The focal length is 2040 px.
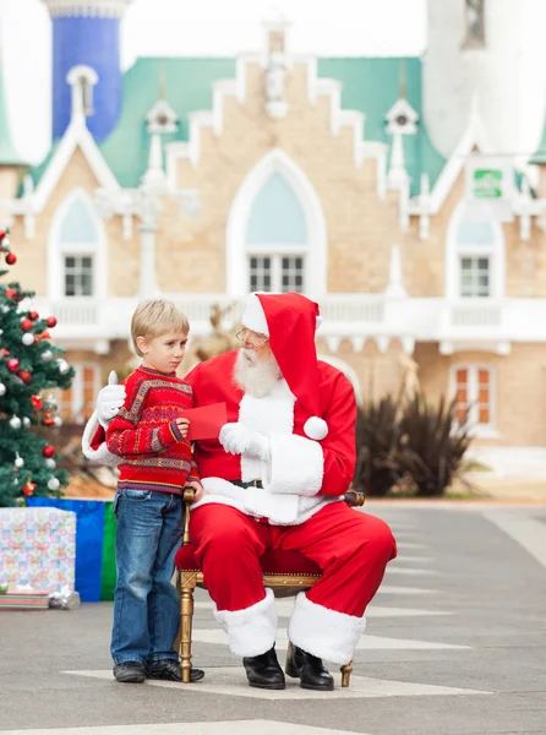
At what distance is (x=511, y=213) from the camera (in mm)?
40844

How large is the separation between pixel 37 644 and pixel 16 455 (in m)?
3.01

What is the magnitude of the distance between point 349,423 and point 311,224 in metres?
36.9

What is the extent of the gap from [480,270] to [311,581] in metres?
38.2

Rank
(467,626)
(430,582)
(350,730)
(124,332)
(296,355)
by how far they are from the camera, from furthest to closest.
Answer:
(124,332), (430,582), (467,626), (296,355), (350,730)

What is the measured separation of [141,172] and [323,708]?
39.2 metres

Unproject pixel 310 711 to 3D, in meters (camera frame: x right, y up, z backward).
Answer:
(0.14, -1.30, -7.73)

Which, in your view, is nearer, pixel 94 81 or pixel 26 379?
pixel 26 379

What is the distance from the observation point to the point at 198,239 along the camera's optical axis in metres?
45.4

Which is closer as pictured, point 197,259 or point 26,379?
point 26,379

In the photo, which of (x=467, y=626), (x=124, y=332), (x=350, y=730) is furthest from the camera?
(x=124, y=332)

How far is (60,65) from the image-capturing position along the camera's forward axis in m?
48.0

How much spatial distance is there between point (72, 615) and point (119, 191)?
110 feet

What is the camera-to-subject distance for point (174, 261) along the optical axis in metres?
45.4

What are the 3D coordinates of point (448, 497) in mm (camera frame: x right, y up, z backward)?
(2503, -1857, -29016)

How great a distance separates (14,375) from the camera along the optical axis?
12633mm

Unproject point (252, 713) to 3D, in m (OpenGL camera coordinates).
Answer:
(-0.08, -1.29, -7.62)

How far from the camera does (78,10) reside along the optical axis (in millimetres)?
47188

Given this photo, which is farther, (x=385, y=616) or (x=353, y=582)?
(x=385, y=616)

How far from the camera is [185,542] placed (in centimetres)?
849

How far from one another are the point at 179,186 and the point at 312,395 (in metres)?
36.6

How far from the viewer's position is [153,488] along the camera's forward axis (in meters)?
8.66

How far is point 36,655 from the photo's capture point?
31.0ft
